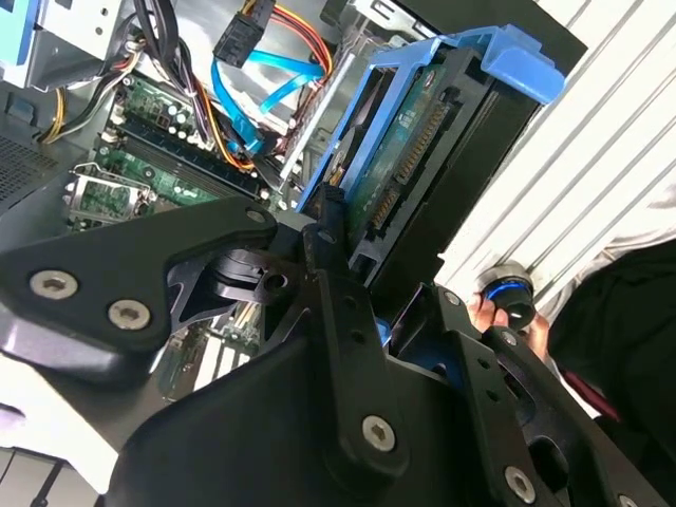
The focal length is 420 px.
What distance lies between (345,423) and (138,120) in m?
0.387

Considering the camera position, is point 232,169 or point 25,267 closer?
point 25,267

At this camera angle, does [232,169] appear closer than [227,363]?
Yes

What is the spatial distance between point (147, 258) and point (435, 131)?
76 mm

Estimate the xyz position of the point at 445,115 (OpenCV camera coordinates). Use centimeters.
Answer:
(2.8, -3.5, 10.9)

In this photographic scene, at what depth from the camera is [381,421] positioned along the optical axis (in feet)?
0.215

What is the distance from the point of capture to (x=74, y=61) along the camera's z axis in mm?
268

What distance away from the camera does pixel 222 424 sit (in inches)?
2.43

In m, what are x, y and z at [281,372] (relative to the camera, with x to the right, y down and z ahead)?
(-0.010, 0.022, 0.075)

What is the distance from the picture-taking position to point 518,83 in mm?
100

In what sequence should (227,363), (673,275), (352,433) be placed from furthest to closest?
(673,275) > (227,363) > (352,433)

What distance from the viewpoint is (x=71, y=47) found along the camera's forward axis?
0.256 metres

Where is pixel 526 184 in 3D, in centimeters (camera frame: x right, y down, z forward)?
(20.5, -7.2, 44.9)

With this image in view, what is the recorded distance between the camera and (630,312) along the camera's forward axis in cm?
72.8

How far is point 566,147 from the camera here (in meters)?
0.429

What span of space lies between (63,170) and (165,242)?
0.348 meters

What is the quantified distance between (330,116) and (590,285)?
701 millimetres

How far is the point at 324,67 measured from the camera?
28.8cm

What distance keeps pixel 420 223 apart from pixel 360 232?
0.065 feet

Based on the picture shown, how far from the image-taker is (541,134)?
0.421 m

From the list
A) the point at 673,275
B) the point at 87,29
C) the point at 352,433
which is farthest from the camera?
the point at 673,275

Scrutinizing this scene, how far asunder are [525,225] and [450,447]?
44.9cm

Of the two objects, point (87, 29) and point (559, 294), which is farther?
point (559, 294)
